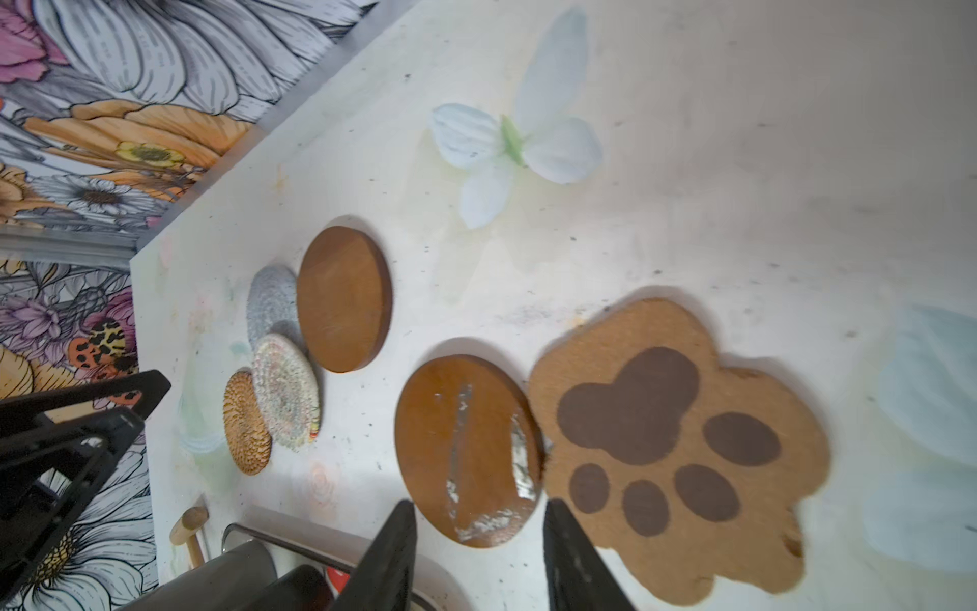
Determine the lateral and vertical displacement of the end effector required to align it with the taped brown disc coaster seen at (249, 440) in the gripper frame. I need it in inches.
left by 9.8, down by 7.4
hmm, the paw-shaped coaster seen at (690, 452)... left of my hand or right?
right
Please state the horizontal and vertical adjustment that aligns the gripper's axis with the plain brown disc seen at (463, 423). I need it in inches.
left by 0.3, down by 2.2
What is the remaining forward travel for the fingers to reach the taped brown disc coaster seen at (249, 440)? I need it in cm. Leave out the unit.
22.3
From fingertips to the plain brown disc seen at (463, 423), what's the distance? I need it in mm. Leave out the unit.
114
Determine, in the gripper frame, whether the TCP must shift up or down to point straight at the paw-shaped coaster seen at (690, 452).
down
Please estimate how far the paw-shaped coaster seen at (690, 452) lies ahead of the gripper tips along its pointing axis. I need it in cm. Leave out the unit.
4.6
